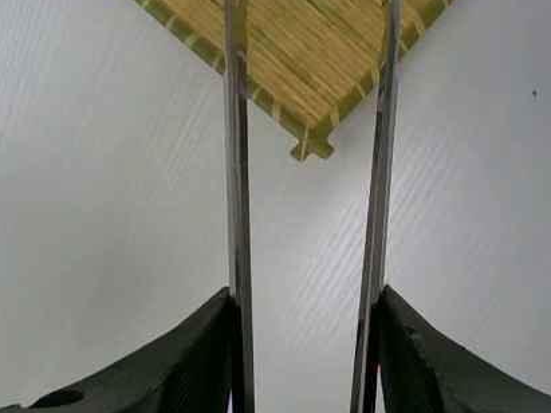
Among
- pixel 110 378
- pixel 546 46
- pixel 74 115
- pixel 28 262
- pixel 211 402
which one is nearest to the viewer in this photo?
pixel 110 378

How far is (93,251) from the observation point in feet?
1.147

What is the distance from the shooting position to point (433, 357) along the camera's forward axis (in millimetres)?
93

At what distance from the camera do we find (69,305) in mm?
363

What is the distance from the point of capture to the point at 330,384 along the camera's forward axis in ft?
1.151

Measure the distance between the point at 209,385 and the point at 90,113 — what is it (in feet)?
0.835

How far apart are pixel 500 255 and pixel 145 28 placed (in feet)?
0.817

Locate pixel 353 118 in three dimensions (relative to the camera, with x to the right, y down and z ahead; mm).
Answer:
(45, -51, 304)

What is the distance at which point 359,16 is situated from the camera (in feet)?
0.933

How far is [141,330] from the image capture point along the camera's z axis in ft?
1.181

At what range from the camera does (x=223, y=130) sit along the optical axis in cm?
31.7

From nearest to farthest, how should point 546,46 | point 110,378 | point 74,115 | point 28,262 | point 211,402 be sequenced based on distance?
point 110,378 → point 211,402 → point 546,46 → point 74,115 → point 28,262

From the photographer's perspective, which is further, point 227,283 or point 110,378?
point 227,283

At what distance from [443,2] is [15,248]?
0.305 metres

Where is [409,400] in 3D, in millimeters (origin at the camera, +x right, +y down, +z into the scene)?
(27, 38, 101)

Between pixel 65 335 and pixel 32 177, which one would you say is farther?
pixel 65 335

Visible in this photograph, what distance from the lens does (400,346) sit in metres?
0.111

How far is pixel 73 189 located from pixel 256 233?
0.390 feet

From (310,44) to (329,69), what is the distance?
1.7cm

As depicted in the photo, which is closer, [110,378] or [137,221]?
[110,378]

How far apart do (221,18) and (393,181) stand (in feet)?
0.439

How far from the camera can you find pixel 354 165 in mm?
311

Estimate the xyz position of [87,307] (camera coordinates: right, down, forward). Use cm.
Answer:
(-12.6, 6.8, 36.1)
